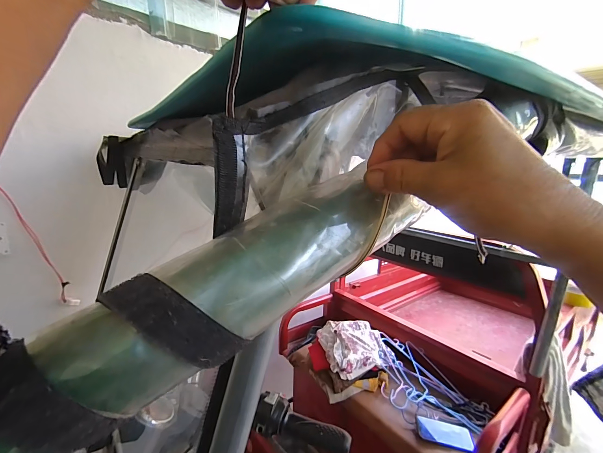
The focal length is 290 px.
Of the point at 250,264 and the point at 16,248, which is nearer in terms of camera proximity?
the point at 250,264

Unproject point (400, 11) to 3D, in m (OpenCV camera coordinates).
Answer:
(0.709, -1.531, 2.068)

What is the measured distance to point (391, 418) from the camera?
980mm

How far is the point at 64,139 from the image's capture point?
89.7 centimetres

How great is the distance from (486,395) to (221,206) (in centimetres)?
124.3

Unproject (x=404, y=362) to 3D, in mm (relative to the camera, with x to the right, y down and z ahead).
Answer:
(399, 526, 1121)

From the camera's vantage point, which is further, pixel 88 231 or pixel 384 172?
pixel 88 231

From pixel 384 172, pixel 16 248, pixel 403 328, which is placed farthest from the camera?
pixel 403 328

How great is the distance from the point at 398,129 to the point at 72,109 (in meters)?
1.077

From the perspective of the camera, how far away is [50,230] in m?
0.910

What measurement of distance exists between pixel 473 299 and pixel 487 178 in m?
2.485

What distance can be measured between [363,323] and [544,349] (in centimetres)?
60.3

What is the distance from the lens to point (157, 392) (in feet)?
0.507

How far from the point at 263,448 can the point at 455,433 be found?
61.8 centimetres

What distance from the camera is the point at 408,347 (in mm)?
1185

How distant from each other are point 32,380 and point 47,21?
144mm

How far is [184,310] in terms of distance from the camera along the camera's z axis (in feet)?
0.495

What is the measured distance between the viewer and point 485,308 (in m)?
2.096

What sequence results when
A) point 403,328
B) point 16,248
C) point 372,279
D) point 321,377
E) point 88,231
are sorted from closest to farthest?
point 16,248 → point 88,231 → point 321,377 → point 403,328 → point 372,279

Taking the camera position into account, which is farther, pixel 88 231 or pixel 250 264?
pixel 88 231

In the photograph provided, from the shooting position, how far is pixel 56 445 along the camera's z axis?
0.132 metres

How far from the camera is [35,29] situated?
0.311ft

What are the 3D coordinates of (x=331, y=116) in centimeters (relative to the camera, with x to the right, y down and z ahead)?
(2.4, -9.0, 23.9)
